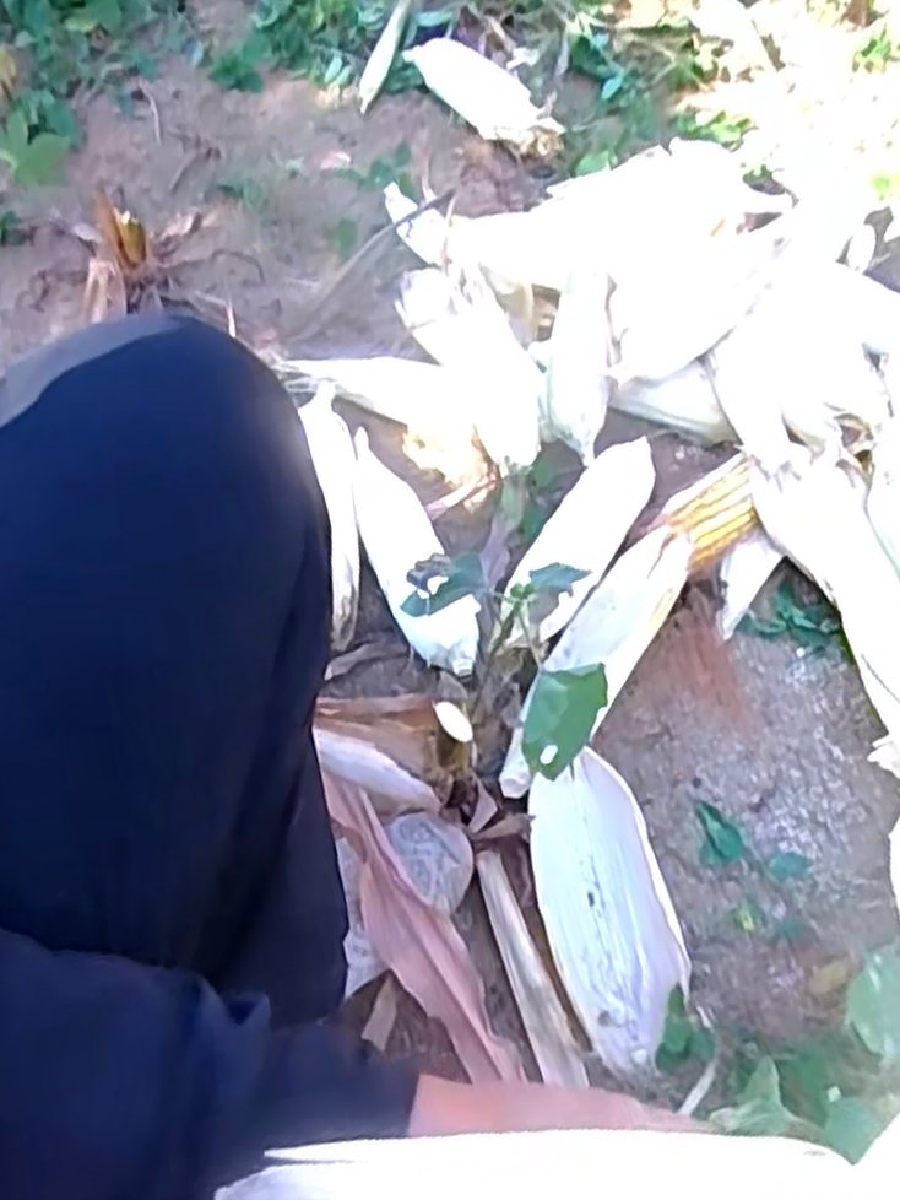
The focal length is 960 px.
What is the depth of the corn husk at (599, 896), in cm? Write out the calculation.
Edge pixels: (542, 777), (642, 1080)
True size: about 21.1 cm
Apparent size = sqrt((642 - 542)^2 + (1080 - 777)^2) = 319 px
Depth = focal length * true size / apparent size = 960 * 21.1 / 319 = 63.5 cm
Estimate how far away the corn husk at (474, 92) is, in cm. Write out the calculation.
Edge pixels: (403, 53), (564, 132)
True size: about 20.1 cm
Apparent size = sqrt((564 - 403)^2 + (132 - 53)^2) = 179 px
Depth = focal length * true size / apparent size = 960 * 20.1 / 179 = 107.8 cm
